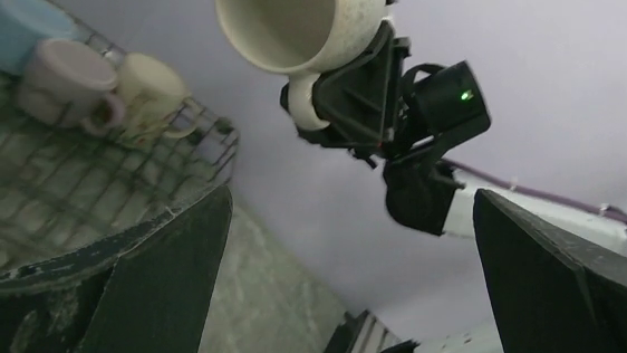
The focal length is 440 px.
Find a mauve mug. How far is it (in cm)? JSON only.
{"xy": [68, 82], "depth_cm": 54.9}
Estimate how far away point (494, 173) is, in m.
0.782
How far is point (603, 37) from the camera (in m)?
0.716
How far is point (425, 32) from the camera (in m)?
0.774
